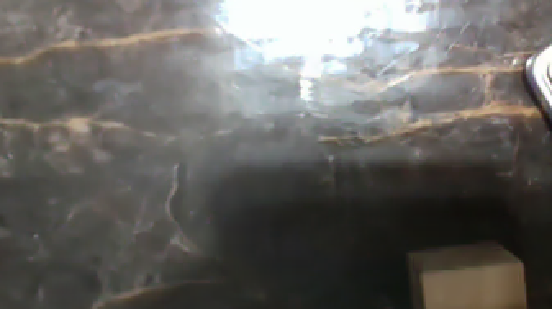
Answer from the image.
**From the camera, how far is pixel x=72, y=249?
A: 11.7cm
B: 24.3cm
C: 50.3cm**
B

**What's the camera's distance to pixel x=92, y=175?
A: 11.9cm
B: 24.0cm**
B

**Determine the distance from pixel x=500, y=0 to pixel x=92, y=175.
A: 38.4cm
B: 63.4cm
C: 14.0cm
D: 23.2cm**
C

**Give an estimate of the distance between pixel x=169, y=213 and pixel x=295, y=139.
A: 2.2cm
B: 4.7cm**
B

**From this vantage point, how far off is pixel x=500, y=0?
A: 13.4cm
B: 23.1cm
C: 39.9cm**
B

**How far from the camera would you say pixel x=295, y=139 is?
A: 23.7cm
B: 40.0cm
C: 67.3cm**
A

